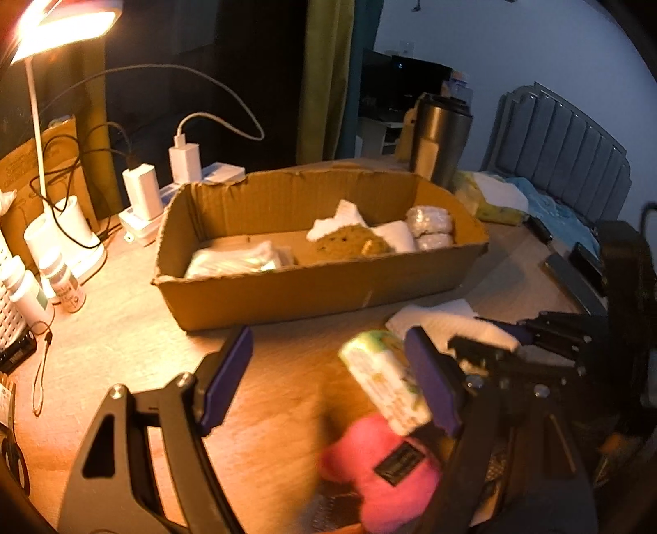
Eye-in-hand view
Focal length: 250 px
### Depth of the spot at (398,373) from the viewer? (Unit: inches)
Estimated at 4.8in.

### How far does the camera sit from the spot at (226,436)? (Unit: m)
I'd say 0.119m.

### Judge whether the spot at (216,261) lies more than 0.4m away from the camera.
no

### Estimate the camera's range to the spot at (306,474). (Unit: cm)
Close to 10.8cm.

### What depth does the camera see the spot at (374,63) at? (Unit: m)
Close to 1.125m.

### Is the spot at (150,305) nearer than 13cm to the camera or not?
no

